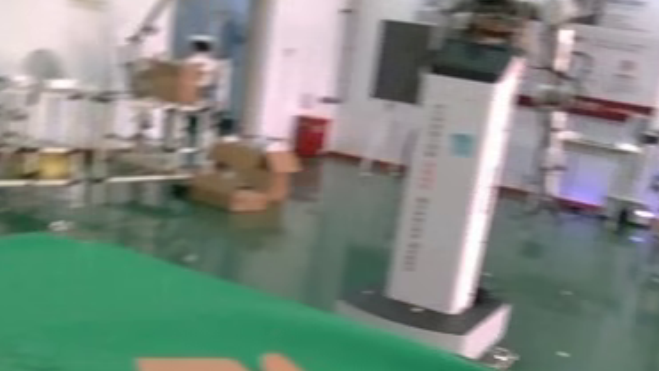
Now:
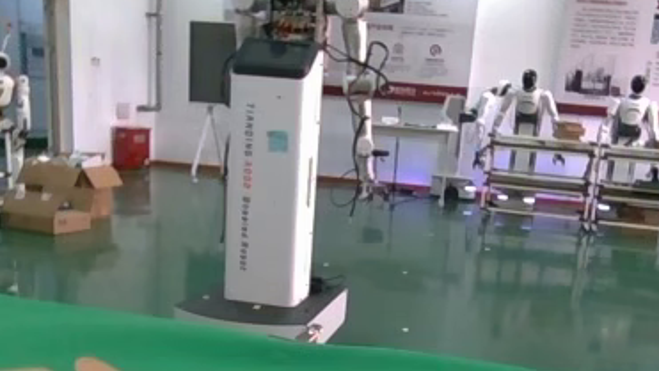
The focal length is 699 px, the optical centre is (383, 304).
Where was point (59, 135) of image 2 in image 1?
[248, 119]
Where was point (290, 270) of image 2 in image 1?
[456, 277]
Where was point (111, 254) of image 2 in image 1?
[279, 237]
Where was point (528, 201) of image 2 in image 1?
out of view
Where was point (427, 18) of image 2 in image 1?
[623, 32]
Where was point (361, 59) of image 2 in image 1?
[558, 68]
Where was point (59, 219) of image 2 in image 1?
[238, 197]
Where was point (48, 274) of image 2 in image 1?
[219, 248]
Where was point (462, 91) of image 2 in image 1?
[649, 111]
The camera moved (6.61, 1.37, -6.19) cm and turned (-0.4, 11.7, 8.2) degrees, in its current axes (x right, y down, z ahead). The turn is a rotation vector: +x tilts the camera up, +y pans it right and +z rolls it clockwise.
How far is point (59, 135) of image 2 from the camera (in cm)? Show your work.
In image 1: (248, 119)
Lens distortion: small
With the camera's turn undone = (248, 119) rotated by (0.4, -11.7, -8.2) degrees = (64, 134)
Parallax in x = 64 - 59 = 5 px, too small to triangulate
Depth ≈ 623.7 cm
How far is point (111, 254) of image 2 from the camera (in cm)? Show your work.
In image 1: (279, 237)
Lens distortion: small
With the camera's turn undone = (279, 237) rotated by (0.4, -11.7, -8.2) degrees = (117, 255)
Parallax in x = 117 - 111 = 6 px, too small to triangulate
Depth ≈ 428.0 cm
